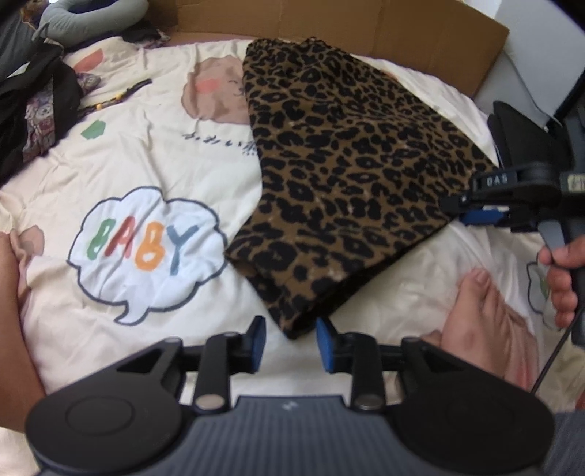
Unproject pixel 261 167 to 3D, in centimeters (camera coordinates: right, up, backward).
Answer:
(-2.9, 8.0, -24.3)

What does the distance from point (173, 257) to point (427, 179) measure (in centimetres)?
26.5

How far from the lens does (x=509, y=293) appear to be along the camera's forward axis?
220mm

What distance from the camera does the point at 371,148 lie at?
0.27 metres

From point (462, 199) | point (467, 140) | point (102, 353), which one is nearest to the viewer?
point (102, 353)

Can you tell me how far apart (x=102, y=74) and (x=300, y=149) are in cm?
43.8

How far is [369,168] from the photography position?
257mm

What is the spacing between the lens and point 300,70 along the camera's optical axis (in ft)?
1.03

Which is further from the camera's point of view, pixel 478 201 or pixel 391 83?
pixel 391 83

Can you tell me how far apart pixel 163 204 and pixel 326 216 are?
0.15 metres

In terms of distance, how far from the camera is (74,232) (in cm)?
21.5

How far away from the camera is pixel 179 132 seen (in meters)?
0.28

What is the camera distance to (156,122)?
287mm

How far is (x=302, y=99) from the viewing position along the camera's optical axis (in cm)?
28.1

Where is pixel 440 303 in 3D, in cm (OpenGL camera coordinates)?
(13.6, -4.7, -21.6)

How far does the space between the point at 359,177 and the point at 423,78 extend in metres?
0.31

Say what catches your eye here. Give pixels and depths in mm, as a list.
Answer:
- cartoon quilt [146,153]: 257 mm
- leopard-print skirt [340,175]: 254 mm

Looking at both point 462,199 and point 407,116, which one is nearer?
point 462,199
